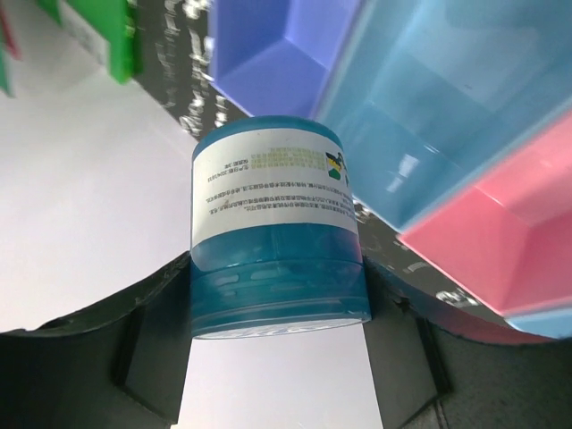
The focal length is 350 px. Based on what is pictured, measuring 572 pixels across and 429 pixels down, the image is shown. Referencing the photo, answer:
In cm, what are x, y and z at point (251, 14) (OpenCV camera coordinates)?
(-2.0, -11.5, 19.5)

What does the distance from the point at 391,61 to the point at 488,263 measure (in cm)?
13.6

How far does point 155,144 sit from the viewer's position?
1.434 feet

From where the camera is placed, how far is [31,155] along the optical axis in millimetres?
380

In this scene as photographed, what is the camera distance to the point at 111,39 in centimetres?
38.6

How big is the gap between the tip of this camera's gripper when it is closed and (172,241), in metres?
0.297

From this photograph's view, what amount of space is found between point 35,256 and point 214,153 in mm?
338

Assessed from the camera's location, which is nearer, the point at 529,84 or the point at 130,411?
the point at 130,411

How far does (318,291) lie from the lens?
10.2 cm

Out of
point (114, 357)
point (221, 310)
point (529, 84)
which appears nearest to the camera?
point (114, 357)

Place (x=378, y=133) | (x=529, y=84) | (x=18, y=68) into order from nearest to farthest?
(x=529, y=84) → (x=378, y=133) → (x=18, y=68)

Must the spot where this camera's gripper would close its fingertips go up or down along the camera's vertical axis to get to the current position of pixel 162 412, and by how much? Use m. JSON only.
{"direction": "down", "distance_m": 0.034}

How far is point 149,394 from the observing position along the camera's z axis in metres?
0.084

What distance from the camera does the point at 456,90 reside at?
19.2cm

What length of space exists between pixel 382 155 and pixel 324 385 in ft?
1.100

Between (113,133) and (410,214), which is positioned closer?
(410,214)

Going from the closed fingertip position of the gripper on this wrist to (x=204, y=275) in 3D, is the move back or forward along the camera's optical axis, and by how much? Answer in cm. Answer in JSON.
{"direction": "back", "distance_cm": 3.9}

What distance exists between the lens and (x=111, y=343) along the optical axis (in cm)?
6.6

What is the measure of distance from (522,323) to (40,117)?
49.7 centimetres

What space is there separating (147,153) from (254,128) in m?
0.353

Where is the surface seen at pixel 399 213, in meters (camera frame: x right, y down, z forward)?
(0.066, -0.003, 0.203)

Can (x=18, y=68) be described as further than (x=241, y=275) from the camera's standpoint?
Yes

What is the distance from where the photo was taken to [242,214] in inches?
4.30

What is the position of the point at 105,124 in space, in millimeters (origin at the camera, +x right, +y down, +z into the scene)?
(-221, -113, 420)

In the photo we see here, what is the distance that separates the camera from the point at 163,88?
413 millimetres

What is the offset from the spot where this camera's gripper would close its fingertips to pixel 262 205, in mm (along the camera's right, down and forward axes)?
(-6, -23, -40)

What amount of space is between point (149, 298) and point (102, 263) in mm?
332
